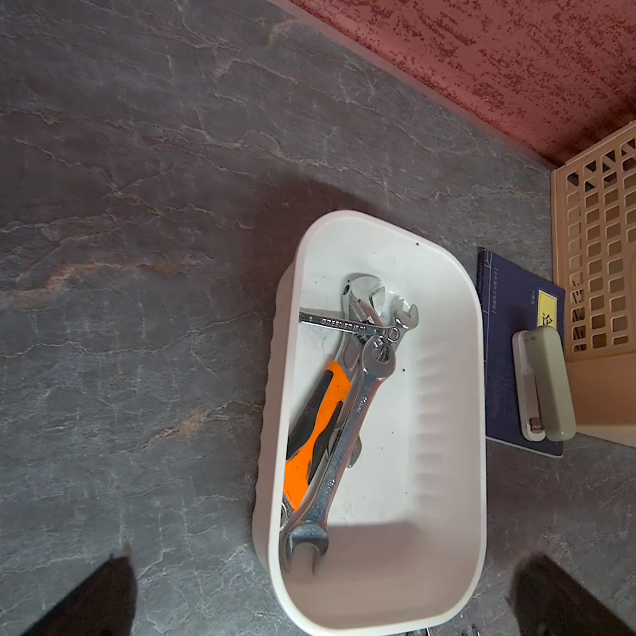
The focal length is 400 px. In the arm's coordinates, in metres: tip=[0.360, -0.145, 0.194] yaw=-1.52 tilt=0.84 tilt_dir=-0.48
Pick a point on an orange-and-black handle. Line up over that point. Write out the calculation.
Orange-and-black handle: at (307, 442)
Where the gripper would land: (182, 496)
Offset right in the image ≈ 0.081 m
Offset up in the image ≈ 0.032 m
Image right, in the arm's axes = (cos(yaw), sin(yaw)) = (cos(-1.52), sin(-1.52)) = (0.051, -0.999)
Image up, in the arm's axes = (-sin(yaw), cos(yaw)) = (0.999, 0.051)
Move = offset right * image right + offset up * image up = 0.081 * (0.051, -0.999) + 0.032 * (0.999, 0.051) = (0.036, -0.079) m
Target = tip + move = (0.360, -0.145) + (0.036, -0.079) = (0.396, -0.224) m
Distance to move = sqrt(0.036^2 + (-0.079)^2) = 0.087 m
Lined up before moving (within 0.02 m)? 0.087 >= 0.02, so no
